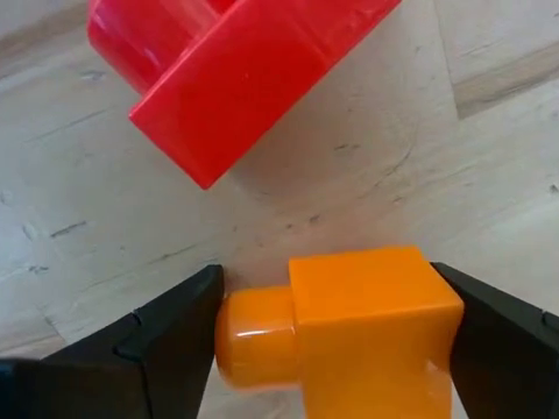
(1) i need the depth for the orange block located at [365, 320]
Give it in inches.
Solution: Around 3.2 inches.
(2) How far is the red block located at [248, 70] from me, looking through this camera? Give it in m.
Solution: Around 0.064 meters.
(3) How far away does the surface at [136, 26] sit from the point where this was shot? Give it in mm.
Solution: Around 67 millimeters.
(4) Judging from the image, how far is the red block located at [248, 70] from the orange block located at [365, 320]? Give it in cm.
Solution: Around 5.6 centimeters.
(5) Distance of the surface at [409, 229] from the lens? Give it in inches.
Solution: Around 4.5 inches.
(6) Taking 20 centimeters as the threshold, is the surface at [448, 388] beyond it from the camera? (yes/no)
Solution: No.
